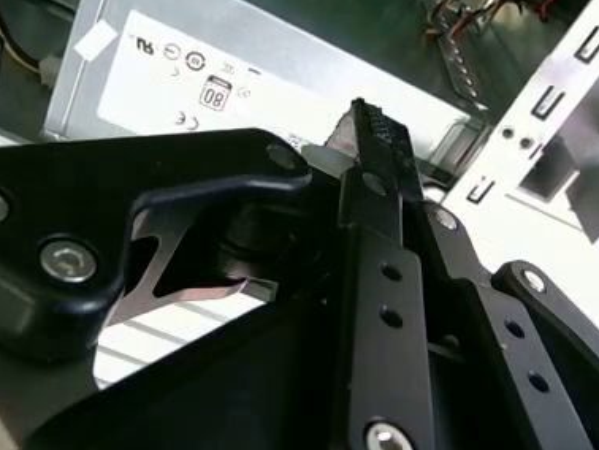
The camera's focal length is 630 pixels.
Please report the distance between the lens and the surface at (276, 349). 8 cm from the camera.
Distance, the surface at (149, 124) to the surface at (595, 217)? Straight line: 29 cm.
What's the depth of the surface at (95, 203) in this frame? Somewhere near 8 cm.
